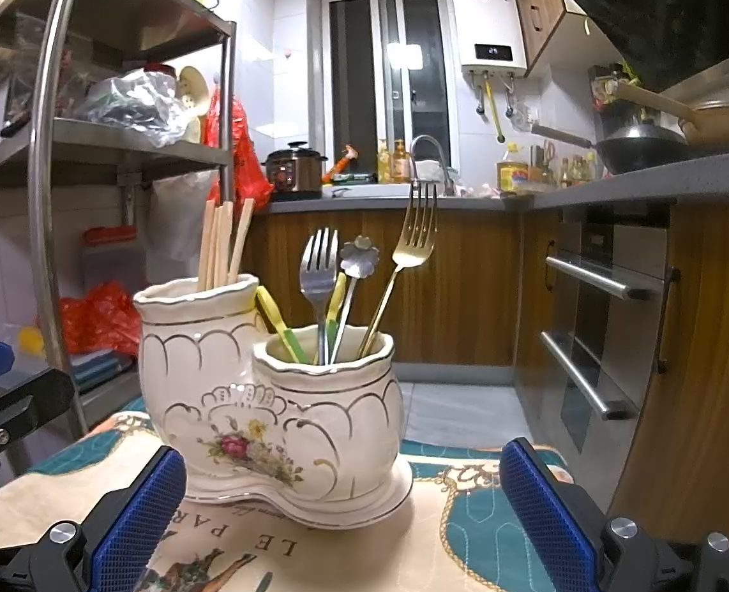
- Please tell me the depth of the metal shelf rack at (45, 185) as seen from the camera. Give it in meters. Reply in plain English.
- From the lens, the metal shelf rack at (45, 185) is about 0.389 meters away.
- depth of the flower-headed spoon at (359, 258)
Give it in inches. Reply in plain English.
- The flower-headed spoon at (359, 258) appears at a camera distance of 10.6 inches.
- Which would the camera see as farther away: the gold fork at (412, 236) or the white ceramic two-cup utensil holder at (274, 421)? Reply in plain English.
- Between the gold fork at (412, 236) and the white ceramic two-cup utensil holder at (274, 421), the object deeper in the scene is the gold fork.
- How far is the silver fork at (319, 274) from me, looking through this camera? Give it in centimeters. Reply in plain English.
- Measured from the camera, the silver fork at (319, 274) is 24.5 centimeters away.
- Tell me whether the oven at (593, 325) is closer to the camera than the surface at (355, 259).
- Nope
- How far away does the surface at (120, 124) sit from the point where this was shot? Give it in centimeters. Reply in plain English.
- Along the camera's viewing axis, the surface at (120, 124) is 52.8 centimeters out.
